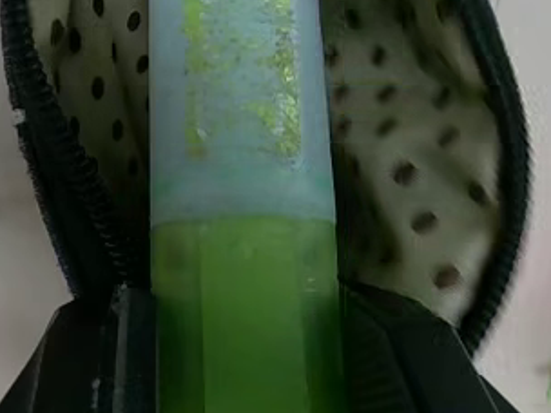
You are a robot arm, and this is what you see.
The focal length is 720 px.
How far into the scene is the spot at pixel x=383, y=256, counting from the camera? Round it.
approximately 11 centimetres
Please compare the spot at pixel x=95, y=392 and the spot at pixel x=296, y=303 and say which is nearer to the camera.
the spot at pixel x=95, y=392
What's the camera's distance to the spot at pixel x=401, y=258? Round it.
approximately 11 centimetres
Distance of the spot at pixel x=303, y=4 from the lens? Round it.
approximately 10 centimetres
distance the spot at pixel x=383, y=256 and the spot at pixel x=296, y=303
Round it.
approximately 3 centimetres
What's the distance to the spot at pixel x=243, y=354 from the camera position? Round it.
approximately 9 centimetres
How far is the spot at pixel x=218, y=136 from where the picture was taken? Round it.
approximately 9 centimetres
